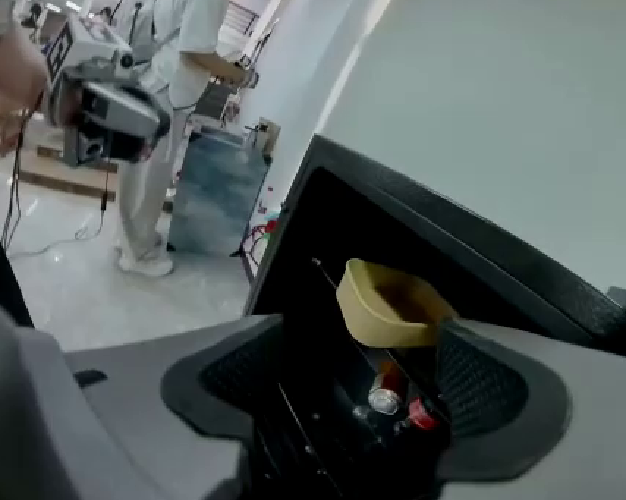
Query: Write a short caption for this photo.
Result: Robot gripper at work near a dark compartment
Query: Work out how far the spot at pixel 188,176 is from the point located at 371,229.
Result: 132.8 cm.
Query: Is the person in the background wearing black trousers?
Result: No, the person's trousers are white or very pale.
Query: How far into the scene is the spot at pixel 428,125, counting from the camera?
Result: 70.8 cm.
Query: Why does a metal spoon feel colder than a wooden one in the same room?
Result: Metal conducts heat away from your hand faster than wood does.
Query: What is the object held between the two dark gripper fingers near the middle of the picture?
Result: A yellow open container
